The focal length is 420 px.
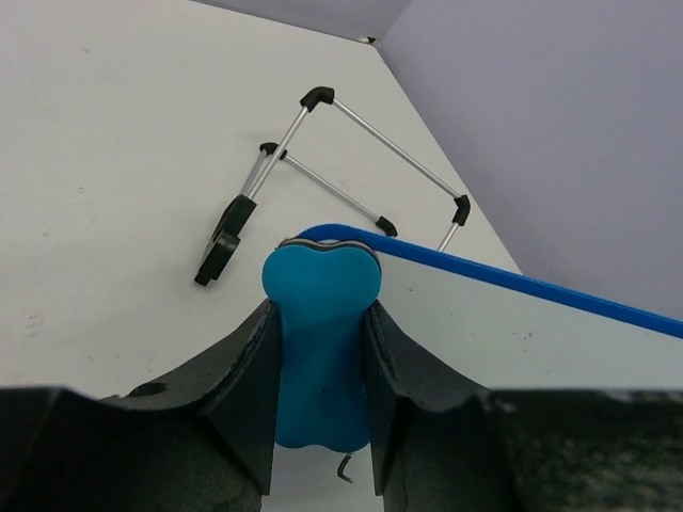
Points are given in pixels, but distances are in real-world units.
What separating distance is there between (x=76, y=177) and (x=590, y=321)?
0.953 ft

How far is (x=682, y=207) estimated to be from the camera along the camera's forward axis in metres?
0.49

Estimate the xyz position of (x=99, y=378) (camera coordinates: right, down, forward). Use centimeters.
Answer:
(-12.6, 6.2, 21.9)

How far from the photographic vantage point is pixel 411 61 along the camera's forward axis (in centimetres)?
67.7

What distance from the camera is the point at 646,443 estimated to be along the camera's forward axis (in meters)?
0.03

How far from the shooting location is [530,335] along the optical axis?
0.15 m

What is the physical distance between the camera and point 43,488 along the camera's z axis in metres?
0.03

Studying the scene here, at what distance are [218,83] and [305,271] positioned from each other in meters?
0.33

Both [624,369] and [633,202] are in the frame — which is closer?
[624,369]

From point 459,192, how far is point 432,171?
0.05m

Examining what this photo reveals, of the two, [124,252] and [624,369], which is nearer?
[624,369]

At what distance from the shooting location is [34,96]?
27.4cm

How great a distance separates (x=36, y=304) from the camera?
218 mm

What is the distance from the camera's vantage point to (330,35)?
58.6 centimetres

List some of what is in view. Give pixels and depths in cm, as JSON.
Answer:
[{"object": "eraser", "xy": [321, 280], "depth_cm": 13.2}, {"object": "whiteboard", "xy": [512, 332], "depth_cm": 14.7}]

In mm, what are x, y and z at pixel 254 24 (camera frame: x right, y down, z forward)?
(-98, -275, 483)

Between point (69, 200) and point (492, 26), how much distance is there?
1.911 ft

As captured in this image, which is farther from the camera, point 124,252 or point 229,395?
point 124,252
